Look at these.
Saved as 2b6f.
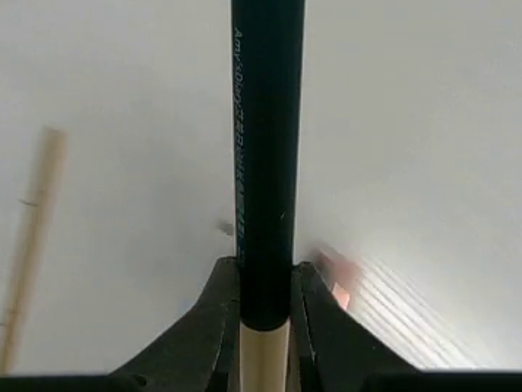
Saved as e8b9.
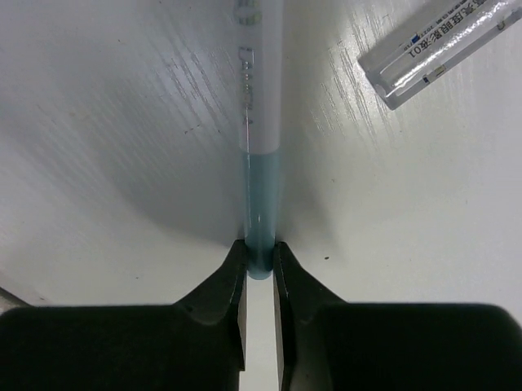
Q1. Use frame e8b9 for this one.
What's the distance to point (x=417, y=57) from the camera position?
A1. 9.0 centimetres

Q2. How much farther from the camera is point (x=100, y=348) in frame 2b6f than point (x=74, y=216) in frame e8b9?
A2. 19.7 centimetres

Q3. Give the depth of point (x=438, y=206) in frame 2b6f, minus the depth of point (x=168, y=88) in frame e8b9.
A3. 22.4 centimetres

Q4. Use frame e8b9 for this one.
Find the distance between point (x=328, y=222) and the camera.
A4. 13.7 centimetres

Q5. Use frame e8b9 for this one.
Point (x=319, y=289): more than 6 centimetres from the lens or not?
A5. yes

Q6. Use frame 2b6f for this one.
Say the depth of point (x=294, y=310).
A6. 11.1 centimetres

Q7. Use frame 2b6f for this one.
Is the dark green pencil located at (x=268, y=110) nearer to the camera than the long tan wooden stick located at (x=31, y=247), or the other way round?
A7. the dark green pencil

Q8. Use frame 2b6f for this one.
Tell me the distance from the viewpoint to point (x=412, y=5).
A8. 34.0 centimetres

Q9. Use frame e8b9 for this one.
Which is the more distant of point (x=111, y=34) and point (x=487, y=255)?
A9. point (x=487, y=255)

